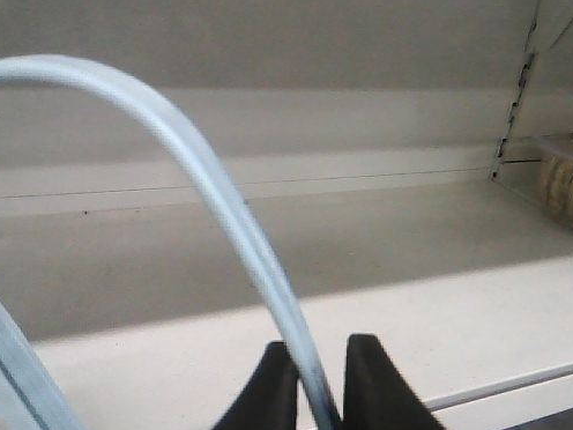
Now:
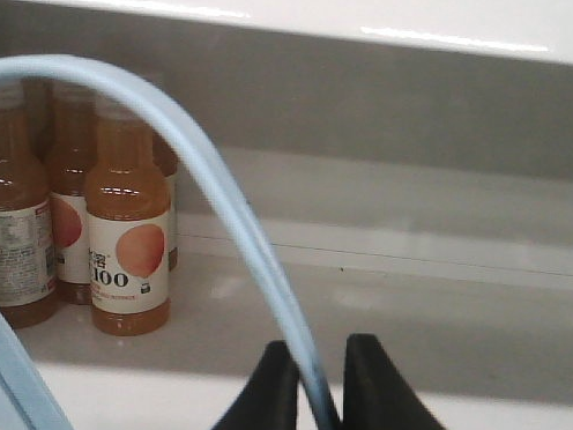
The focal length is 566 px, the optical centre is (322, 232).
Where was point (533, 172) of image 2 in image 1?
[262, 84]
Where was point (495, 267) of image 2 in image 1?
[245, 182]
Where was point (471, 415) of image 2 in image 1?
[229, 327]
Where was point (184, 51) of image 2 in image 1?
out of view
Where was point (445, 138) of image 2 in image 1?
[167, 55]
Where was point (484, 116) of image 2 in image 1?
[203, 29]
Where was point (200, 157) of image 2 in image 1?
moved
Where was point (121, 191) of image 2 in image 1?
out of view
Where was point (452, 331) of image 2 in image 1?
[207, 252]
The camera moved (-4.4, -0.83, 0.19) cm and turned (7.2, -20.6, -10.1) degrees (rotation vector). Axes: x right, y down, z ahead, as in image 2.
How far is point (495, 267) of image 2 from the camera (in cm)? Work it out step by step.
Match in image 1: (245, 182)
Lens distortion: small
Without the rotation = (245, 182) rotated by (-7.2, 20.6, 10.1) degrees = (454, 259)
Disparity in x = 454 - 495 = -41 px
Pixels from centre = 454 - 322 = 132 px
Depth = (focal length * move right - pixels from centre * move ahead) / disparity = (566 * (-4.4) - 132 * 0.19) / (-41) = (-2490.4 - 25.08) / (-41) = -2515.48 / (-41) = 61.4 cm
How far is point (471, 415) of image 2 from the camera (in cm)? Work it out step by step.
Match in image 1: (229, 327)
Lens distortion: small
Without the rotation = (229, 327) rotated by (-7.2, 20.6, 10.1) degrees = (412, 402)
Disparity in x = 412 - 471 = -59 px
Pixels from centre = 412 - 322 = 90 px
Depth = (focal length * move right - pixels from centre * move ahead) / disparity = (566 * (-4.4) - 90 * 0.19) / (-59) = (-2490.4 - 17.1) / (-59) = -2507.5 / (-59) = 42.5 cm
